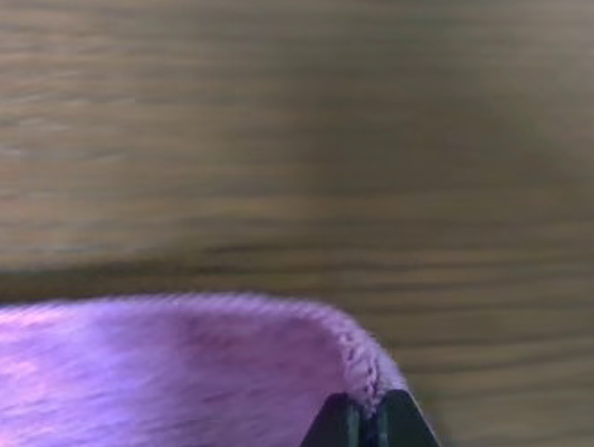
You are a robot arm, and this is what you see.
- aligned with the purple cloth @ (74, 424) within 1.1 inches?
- Nope.
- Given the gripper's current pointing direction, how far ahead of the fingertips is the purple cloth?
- 0.8 inches.
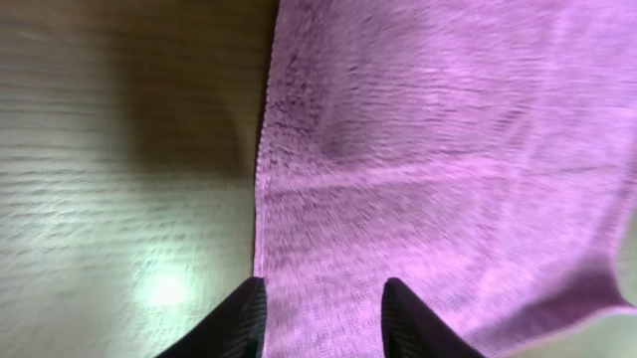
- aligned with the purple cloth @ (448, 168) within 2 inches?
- Nope.
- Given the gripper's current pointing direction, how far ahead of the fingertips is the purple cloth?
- 3.1 inches.
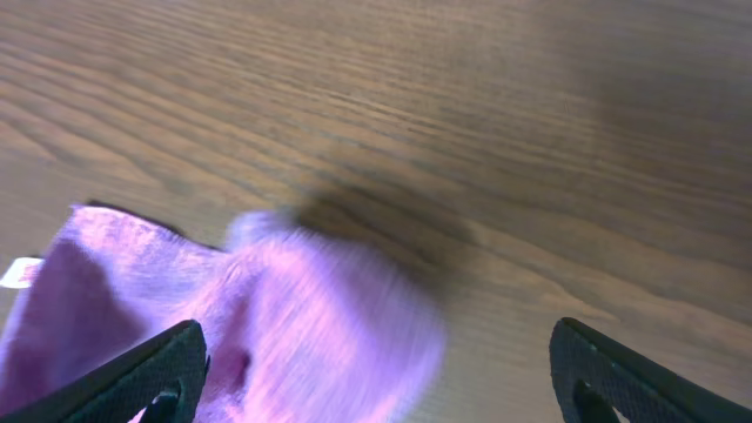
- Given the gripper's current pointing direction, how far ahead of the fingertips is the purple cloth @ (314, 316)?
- 4.1 inches.
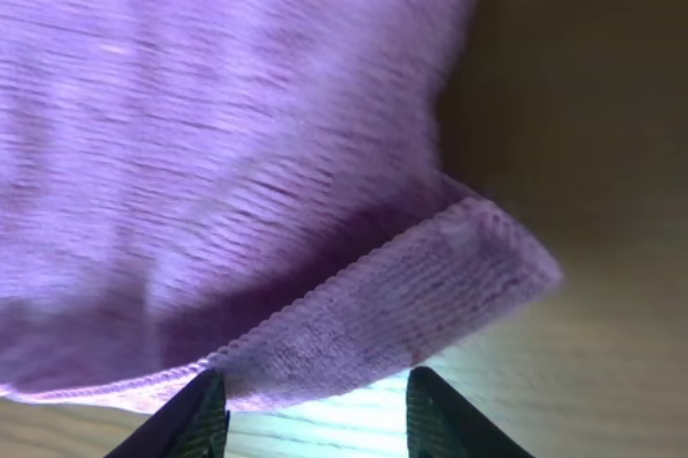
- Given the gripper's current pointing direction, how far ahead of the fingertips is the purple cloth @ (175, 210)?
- 2.6 inches.
